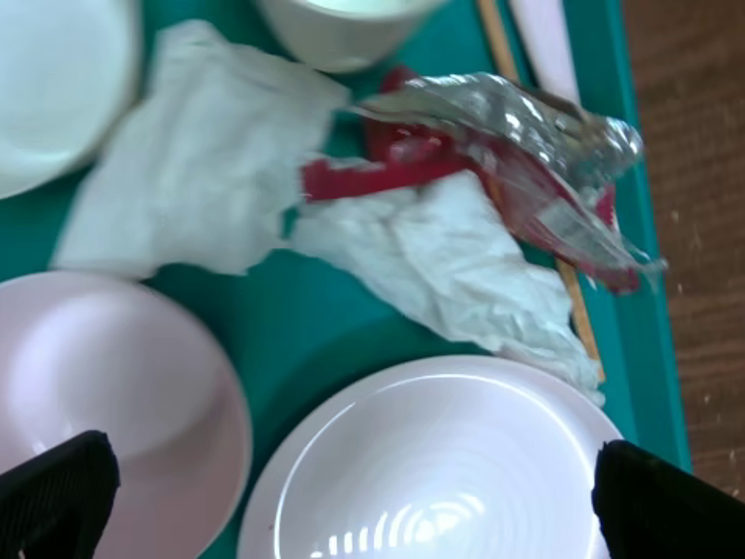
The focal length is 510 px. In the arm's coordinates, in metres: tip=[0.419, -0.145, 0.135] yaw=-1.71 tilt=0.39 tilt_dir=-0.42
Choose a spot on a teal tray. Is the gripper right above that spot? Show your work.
Teal tray: at (309, 333)
Going straight down, the gripper lands at: (321, 333)
Offset right in the image ≈ -0.006 m
Offset up in the image ≈ 0.000 m
Image right, in the arm's axes = (cos(yaw), sin(yaw)) = (cos(-1.71), sin(-1.71)) = (-0.139, -0.990)
Image up, in the arm's axes = (-sin(yaw), cos(yaw)) = (0.990, -0.139)
Move = offset right × image right + offset up × image up = -0.006 × (-0.139, -0.990) + 0.000 × (0.990, -0.139) = (0.001, 0.006) m
New position = tip + move = (0.419, -0.145) + (0.001, 0.006) = (0.420, -0.139) m
Length of the move = √(0.001² + 0.006²) = 0.006 m
Lined up (within 0.02 m)? 0.006 < 0.02, so yes
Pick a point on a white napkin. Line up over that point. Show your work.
White napkin: at (191, 187)
Going straight down, the gripper lands at: (321, 333)
Offset right in the image ≈ -0.050 m
Offset up in the image ≈ 0.061 m
Image right, in the arm's axes = (cos(yaw), sin(yaw)) = (cos(-1.71), sin(-1.71)) = (-0.139, -0.990)
Image up, in the arm's axes = (-sin(yaw), cos(yaw)) = (0.990, -0.139)
Move = offset right × image right + offset up × image up = -0.050 × (-0.139, -0.990) + 0.061 × (0.990, -0.139) = (0.067, 0.041) m
New position = tip + move = (0.419, -0.145) + (0.067, 0.041) = (0.486, -0.104) m
Length of the move = √(0.067² + 0.041²) = 0.079 m
Lined up to begin with (within 0.02 m)? 0.079 ≥ 0.02, so no
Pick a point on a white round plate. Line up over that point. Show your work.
White round plate: at (433, 466)
Going straight down, the gripper lands at: (321, 333)
Offset right in the image ≈ 0.052 m
Offset up in the image ≈ -0.063 m
Image right, in the arm's axes = (cos(yaw), sin(yaw)) = (cos(-1.71), sin(-1.71)) = (-0.139, -0.990)
Image up, in the arm's axes = (-sin(yaw), cos(yaw)) = (0.990, -0.139)
Move = offset right × image right + offset up × image up = 0.052 × (-0.139, -0.990) + (-0.063) × (0.990, -0.139) = (-0.070, -0.043) m
New position = tip + move = (0.419, -0.145) + (-0.070, -0.043) = (0.349, -0.188) m
Length of the move = √((-0.070)² + (-0.043)²) = 0.082 m
Lined up to begin with (within 0.02 m)? 0.082 ≥ 0.02, so no
